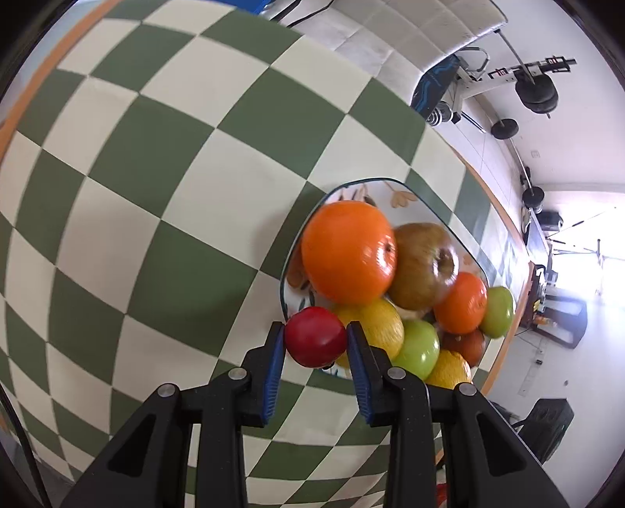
### Which is further into the scene, the surface at (309,246) or the surface at (281,342)?
1: the surface at (281,342) 2: the surface at (309,246)
2

### Find the distance between the surface at (231,224) and the camera.
1: 8.7 cm 2: 15.5 cm
2

### For the log: distance between the surface at (309,246) and the surface at (281,342)?
1: 9.3 cm 2: 5.0 cm 3: 17.3 cm
2

### Give me the direct distance from the surface at (188,338) to the surface at (231,224).
1: 14.3 cm 2: 8.9 cm
2

### How far does the surface at (188,338) lie from the point of view of this shot?
1: 29.3 cm 2: 15.2 cm
2

